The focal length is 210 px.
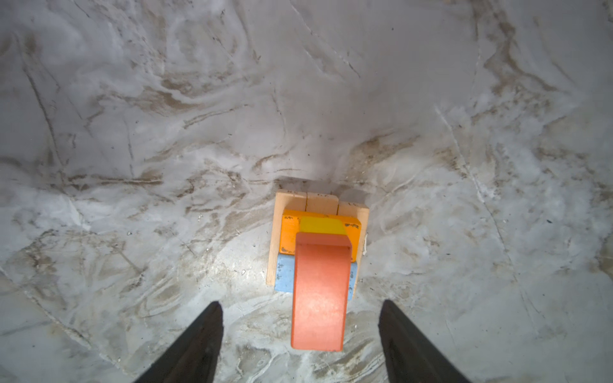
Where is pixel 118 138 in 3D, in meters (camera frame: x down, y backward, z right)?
(-0.039, -0.173, -0.147)

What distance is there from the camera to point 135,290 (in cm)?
19.7

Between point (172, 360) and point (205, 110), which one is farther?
point (205, 110)

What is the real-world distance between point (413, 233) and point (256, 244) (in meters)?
0.136

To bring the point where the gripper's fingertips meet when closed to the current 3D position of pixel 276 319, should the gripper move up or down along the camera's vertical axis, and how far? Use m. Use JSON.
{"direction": "down", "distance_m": 0.063}

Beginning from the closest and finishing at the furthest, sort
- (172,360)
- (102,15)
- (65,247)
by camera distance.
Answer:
(172,360)
(102,15)
(65,247)

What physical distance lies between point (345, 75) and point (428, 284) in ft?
0.603

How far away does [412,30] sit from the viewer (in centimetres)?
15.8

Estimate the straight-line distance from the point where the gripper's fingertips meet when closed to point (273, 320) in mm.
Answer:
128

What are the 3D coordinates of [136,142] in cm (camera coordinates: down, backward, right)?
(-3.7, -17.3, -13.3)

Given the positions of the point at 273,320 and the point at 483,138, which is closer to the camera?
the point at 483,138

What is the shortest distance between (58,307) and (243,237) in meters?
0.189

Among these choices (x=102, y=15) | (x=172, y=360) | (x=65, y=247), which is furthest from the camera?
(x=65, y=247)

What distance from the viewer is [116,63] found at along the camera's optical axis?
163 millimetres

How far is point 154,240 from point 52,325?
136 mm

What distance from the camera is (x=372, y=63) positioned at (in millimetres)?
162

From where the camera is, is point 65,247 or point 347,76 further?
point 65,247

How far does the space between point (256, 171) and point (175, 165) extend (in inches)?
2.62

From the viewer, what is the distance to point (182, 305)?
20.0cm

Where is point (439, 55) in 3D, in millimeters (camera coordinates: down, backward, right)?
(-95, -161, 103)

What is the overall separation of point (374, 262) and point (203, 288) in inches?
6.17

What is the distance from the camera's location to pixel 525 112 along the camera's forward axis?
168 millimetres

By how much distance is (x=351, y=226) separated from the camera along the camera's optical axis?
0.155 m

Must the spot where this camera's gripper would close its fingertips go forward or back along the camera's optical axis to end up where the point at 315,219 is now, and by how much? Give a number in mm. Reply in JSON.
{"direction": "forward", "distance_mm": 53}

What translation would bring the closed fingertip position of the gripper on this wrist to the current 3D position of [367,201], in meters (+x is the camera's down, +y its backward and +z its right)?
(-0.042, -0.087, 0.057)

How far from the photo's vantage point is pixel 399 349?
0.252ft

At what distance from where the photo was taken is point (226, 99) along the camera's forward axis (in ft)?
0.548
